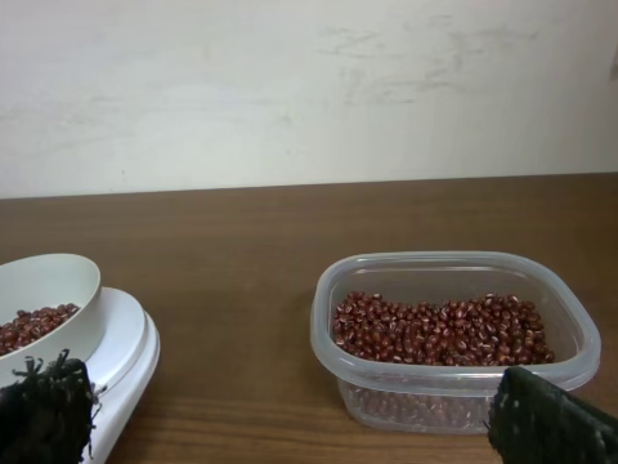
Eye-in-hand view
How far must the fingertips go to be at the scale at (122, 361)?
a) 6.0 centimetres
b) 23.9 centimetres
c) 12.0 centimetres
b) 23.9 centimetres
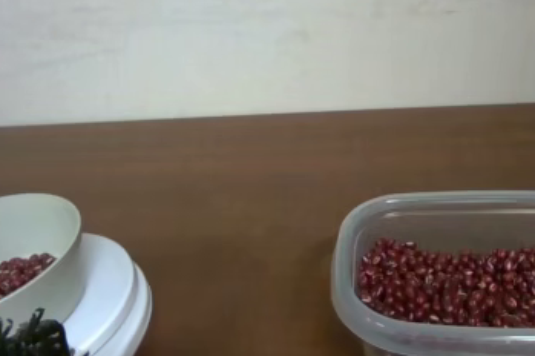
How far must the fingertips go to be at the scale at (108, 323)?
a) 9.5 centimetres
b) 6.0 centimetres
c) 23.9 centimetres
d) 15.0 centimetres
c) 23.9 centimetres
